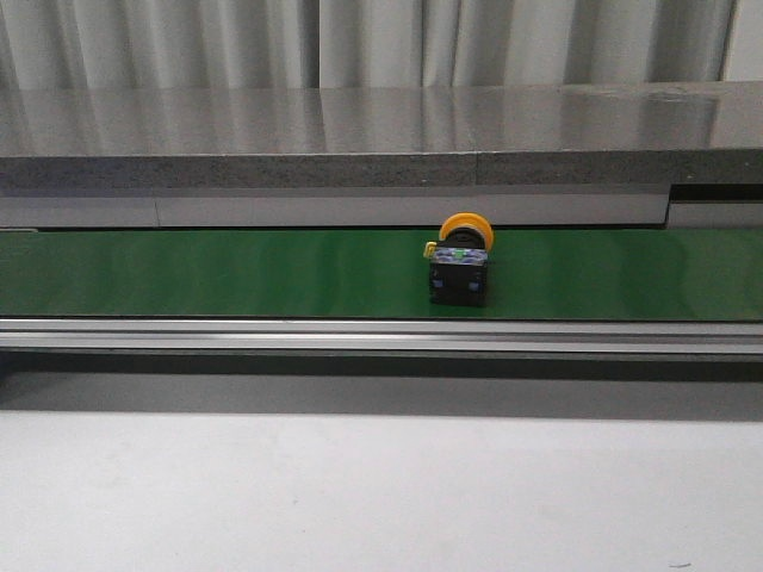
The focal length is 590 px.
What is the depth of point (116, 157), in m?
0.663
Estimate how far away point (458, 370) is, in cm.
42.4
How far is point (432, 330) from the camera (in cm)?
36.2
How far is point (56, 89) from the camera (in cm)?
128.5
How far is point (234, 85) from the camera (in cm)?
124.8
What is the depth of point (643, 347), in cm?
35.7
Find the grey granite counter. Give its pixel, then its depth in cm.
(53, 138), 130.1 cm
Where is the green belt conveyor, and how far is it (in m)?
(329, 290), 0.391 m
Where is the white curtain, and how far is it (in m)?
(45, 44), 1.254 m
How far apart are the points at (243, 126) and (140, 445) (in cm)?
104.0
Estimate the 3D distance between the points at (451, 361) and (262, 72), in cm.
105.2
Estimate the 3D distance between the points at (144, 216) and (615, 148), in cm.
54.8
